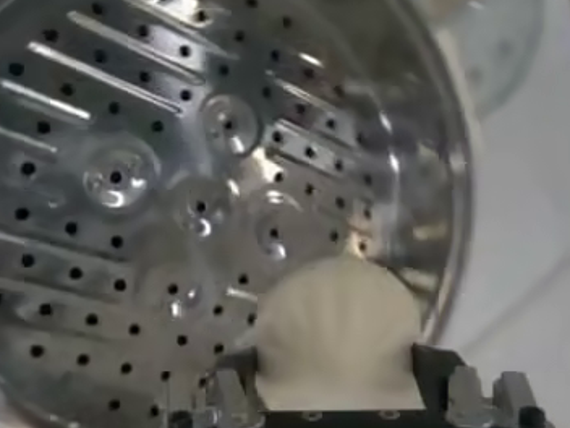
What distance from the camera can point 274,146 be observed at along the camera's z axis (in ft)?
1.121

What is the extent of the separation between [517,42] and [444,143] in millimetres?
370

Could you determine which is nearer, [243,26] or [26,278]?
[26,278]

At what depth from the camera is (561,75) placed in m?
0.643

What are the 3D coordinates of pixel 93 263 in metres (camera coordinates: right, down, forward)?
(-0.107, 0.028, 0.307)

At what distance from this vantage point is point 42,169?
0.937ft

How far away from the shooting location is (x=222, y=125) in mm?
326

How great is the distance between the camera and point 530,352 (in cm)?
58.2

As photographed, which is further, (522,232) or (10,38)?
(522,232)

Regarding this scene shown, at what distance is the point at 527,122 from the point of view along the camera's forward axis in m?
0.624

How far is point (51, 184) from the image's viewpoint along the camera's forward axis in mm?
288

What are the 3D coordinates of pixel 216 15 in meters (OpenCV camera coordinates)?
(-0.040, -0.115, 0.319)

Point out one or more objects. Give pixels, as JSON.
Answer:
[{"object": "steamed baozi", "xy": [337, 325]}]

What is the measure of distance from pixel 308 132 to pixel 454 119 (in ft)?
0.304

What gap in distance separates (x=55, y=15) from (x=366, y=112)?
0.191 meters

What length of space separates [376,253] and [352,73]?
12.2 cm

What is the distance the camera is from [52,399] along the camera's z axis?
303mm
